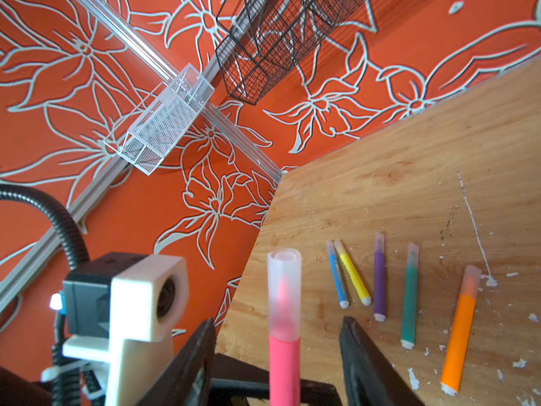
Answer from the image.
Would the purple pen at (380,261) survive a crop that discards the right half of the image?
no
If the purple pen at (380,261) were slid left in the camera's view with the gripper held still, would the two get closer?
yes
